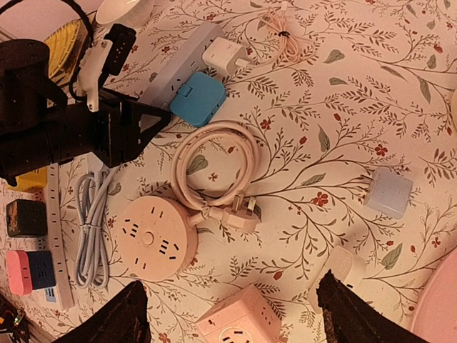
> Tell me: which way should the gripper move sideways to avoid the white power strip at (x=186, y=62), left or right?
Right.
> Does the white plug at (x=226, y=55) lie within 0.47 metres of the gripper's fingertips in a direct line? (yes/no)
Yes.
> Is the gripper's fingertip position short of the white power strip after moving 0.1 metres forward? (yes/no)
Yes.
